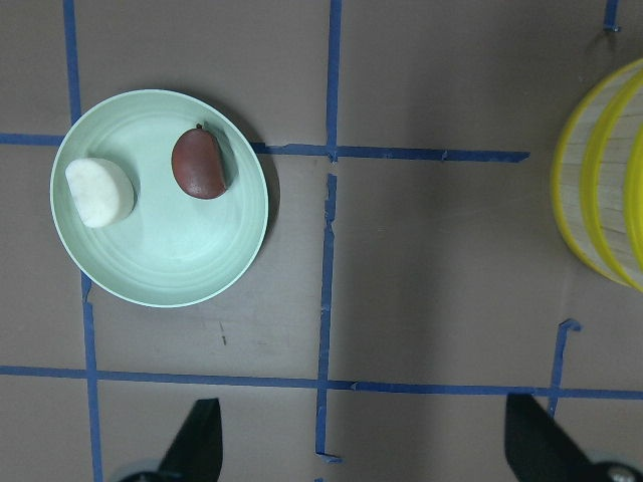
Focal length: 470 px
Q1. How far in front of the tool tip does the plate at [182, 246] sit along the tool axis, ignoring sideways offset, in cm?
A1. Around 30 cm forward.

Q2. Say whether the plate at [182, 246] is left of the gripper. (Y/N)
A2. Y

